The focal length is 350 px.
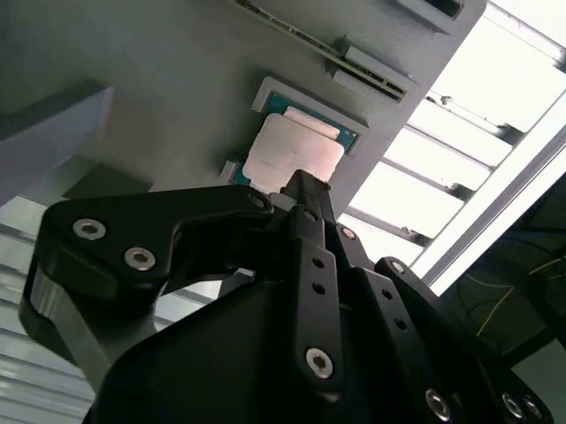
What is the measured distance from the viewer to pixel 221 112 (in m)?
0.182

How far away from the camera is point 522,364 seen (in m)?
1.548

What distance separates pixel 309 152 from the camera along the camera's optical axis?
17.6 centimetres

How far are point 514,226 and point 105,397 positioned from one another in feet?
4.307

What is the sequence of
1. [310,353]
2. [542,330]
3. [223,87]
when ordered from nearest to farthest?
1. [310,353]
2. [223,87]
3. [542,330]

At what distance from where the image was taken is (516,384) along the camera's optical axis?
8.5 cm

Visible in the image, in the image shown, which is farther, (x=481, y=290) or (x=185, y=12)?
(x=481, y=290)

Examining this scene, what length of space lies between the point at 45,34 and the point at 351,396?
0.661ft

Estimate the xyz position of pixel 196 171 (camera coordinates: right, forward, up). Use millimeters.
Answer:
(-49, 201, 22)

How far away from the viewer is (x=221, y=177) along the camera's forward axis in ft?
0.618

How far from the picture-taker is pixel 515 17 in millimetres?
160

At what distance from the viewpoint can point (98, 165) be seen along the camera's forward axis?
0.202 meters

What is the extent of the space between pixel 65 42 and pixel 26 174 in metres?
0.075

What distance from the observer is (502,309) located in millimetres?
1405

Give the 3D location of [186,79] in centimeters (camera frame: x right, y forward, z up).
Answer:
(-4.8, 17.4, 6.6)

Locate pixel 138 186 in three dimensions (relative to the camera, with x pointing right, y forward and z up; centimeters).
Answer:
(-8.3, 20.2, 1.4)

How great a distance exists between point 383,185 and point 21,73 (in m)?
0.203

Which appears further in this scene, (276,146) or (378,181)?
(378,181)

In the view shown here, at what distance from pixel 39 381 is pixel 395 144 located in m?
0.385

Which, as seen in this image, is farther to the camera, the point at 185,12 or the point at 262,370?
the point at 185,12

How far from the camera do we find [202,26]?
16.1 centimetres

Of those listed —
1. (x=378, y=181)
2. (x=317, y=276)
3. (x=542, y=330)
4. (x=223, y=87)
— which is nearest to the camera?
(x=317, y=276)

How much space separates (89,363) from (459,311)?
1.603 meters
